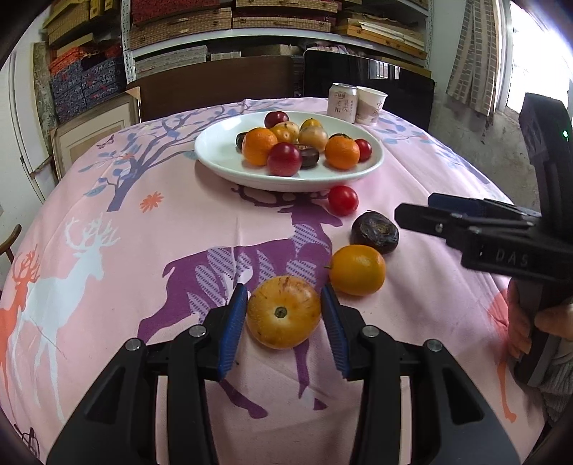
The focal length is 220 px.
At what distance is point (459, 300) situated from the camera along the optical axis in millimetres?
142

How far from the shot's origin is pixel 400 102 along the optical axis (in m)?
1.06

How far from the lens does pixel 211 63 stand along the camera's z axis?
0.81 meters

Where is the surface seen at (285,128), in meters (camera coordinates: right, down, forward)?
(0.003, -0.146, 0.275)

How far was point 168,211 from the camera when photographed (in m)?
0.21

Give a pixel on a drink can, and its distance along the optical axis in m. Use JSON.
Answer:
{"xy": [342, 102], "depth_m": 0.389}

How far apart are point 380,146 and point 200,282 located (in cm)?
27.4

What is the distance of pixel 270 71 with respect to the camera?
912 millimetres

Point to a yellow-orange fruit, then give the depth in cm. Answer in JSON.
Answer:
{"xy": [284, 312], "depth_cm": 10.9}

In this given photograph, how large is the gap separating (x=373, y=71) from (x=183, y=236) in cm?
132.4

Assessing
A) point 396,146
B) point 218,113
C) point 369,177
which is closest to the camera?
point 369,177

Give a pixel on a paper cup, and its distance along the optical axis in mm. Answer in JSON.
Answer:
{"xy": [371, 104], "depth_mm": 391}

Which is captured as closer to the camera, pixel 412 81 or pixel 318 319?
pixel 318 319

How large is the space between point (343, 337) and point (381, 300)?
9.1 cm

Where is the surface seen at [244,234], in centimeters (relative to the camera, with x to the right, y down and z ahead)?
(-3.4, -0.1, 19.2)

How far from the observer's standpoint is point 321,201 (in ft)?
0.75

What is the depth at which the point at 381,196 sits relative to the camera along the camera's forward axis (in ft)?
0.79

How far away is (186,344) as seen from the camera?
0.07 m

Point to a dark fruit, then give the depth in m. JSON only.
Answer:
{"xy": [374, 231], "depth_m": 0.170}

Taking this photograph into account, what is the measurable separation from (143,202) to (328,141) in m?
0.24

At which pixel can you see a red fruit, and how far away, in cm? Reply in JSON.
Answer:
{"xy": [343, 200], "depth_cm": 20.3}

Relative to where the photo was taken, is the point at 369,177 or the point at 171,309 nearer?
the point at 171,309

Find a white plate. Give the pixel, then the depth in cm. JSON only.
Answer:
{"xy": [222, 157], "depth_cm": 27.6}
